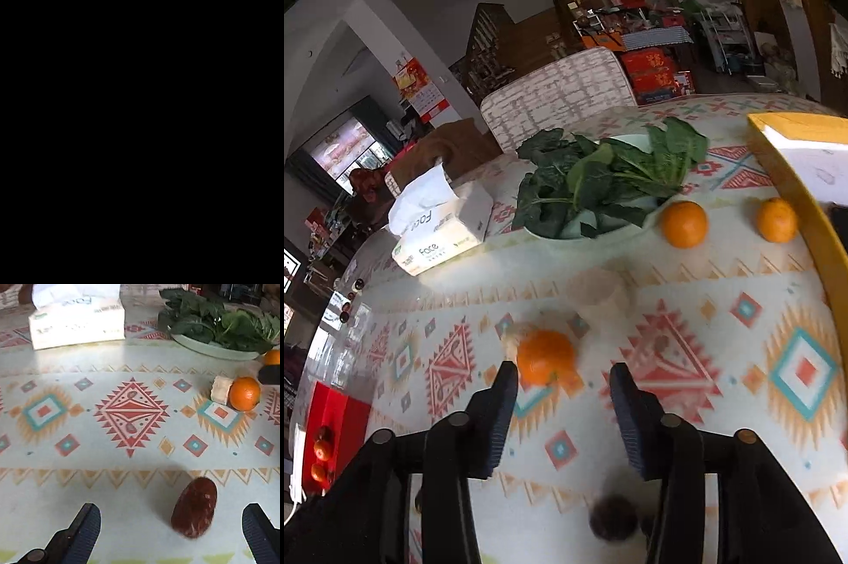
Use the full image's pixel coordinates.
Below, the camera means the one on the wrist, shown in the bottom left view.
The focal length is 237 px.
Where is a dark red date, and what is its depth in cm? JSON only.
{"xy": [194, 508], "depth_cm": 14.2}
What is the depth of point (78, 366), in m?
0.269
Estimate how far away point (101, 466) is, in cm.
18.2
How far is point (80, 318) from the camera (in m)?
0.271
